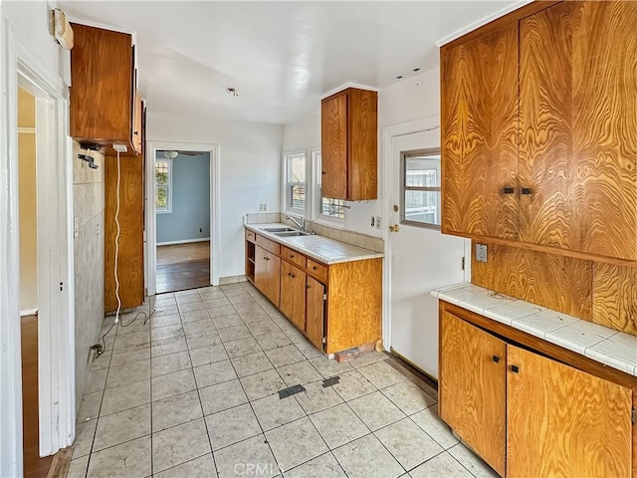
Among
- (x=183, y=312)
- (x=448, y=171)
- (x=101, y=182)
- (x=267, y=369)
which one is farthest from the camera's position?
(x=183, y=312)

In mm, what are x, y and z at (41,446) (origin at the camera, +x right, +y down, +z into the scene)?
(-1494, 1119, 1880)

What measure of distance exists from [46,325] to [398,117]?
2769 mm

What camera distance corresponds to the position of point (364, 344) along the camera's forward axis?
313cm

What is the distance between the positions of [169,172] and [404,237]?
7179 millimetres

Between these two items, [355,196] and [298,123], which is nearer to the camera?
[355,196]

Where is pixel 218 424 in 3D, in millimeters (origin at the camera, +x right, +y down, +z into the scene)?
(-624, 1157, 2174)

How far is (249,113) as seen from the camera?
171 inches

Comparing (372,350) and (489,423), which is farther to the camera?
(372,350)

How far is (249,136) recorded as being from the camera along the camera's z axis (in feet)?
16.7

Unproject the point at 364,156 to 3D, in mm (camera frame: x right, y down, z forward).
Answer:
(408, -724, 3076)

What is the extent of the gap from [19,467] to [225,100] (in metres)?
3.34

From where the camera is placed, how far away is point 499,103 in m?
1.78

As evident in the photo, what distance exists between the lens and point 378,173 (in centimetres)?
314

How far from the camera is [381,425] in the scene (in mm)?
2182

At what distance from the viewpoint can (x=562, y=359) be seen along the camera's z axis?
146 cm

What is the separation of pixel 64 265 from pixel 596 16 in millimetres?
2744

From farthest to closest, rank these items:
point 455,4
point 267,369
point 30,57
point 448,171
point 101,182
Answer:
point 101,182 → point 267,369 → point 448,171 → point 455,4 → point 30,57

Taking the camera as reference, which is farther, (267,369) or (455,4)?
(267,369)

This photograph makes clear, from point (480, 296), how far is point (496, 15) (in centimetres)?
148

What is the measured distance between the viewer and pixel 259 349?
10.5 ft

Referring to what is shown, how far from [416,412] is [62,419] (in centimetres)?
210

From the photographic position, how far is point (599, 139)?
1386mm
